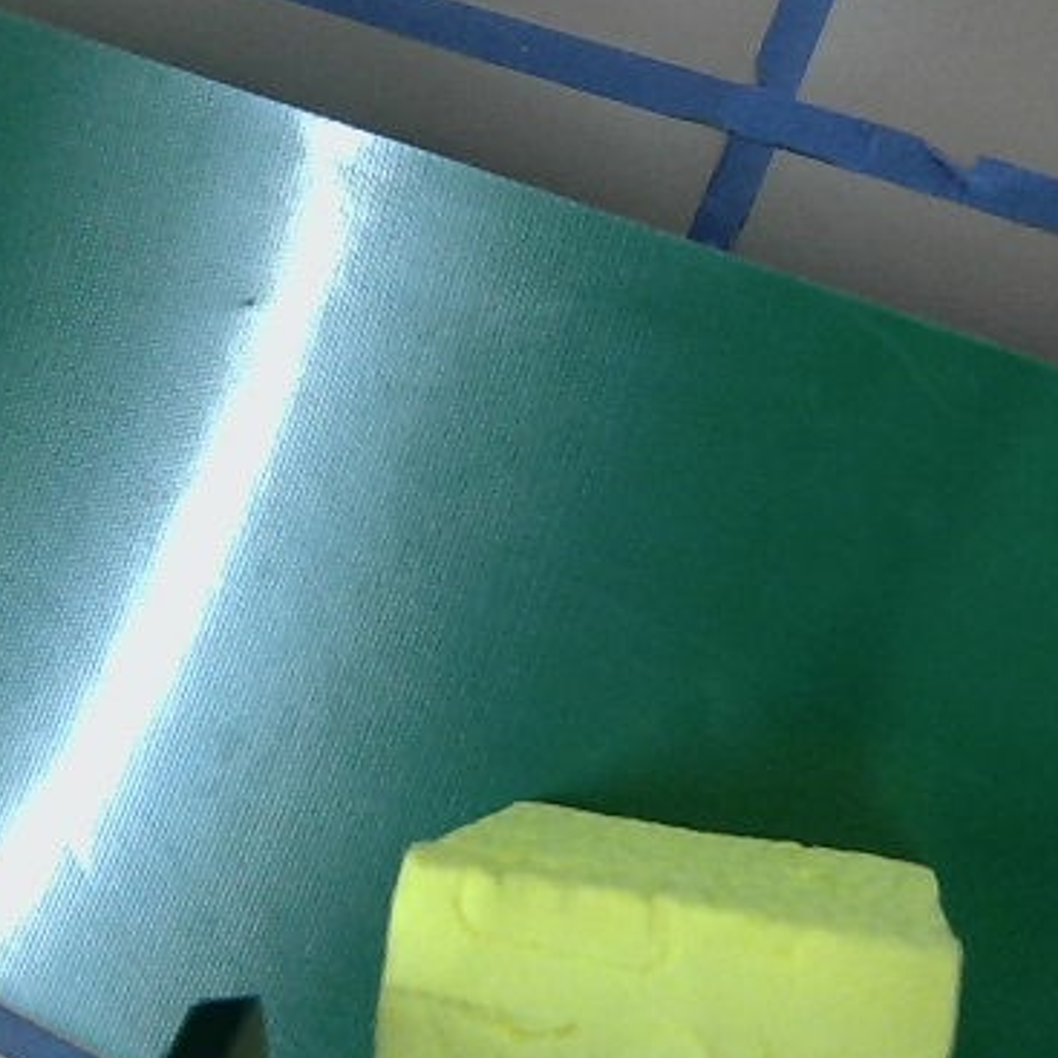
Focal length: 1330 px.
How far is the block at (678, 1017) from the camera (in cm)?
15.0
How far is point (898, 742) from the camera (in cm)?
18.3
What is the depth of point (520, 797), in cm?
19.4
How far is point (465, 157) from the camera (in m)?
0.274
